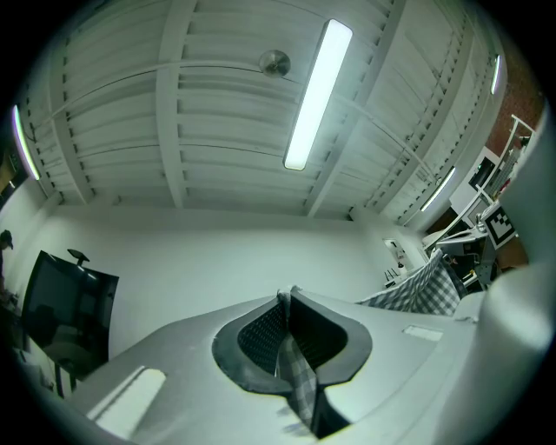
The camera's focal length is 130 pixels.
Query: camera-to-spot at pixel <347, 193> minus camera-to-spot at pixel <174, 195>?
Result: Around 0.65 meters
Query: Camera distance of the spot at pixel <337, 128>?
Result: Around 1.12 meters
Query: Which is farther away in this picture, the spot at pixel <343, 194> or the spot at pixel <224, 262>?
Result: The spot at pixel <343, 194>
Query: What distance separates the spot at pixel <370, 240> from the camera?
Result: Around 1.72 meters
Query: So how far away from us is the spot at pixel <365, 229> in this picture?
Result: Around 1.84 meters
